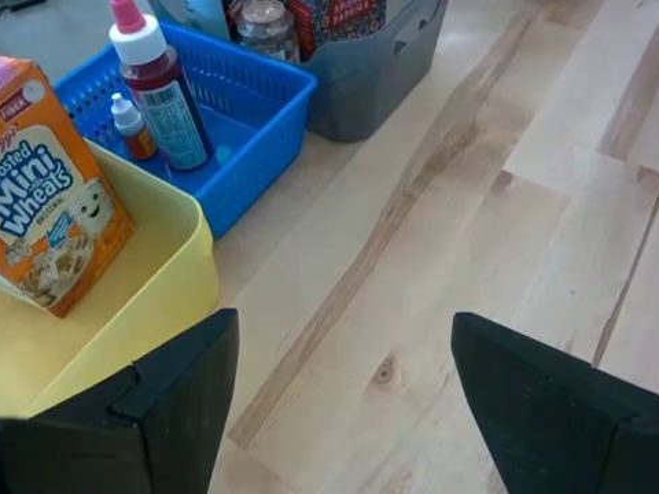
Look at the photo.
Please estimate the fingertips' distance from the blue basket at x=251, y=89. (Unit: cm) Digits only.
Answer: 23.0
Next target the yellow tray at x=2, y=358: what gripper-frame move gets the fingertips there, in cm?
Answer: 18.0 left, 8.5 down and 11.3 forward
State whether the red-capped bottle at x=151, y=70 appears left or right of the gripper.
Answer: left
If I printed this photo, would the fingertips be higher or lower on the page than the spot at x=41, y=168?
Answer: lower
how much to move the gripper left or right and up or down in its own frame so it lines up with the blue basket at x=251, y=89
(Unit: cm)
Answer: 4.7 left and 5.5 up
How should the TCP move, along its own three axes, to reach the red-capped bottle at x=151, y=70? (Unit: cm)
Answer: 9.7 left, 6.6 up and 16.9 forward
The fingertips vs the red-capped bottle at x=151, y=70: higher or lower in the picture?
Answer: lower
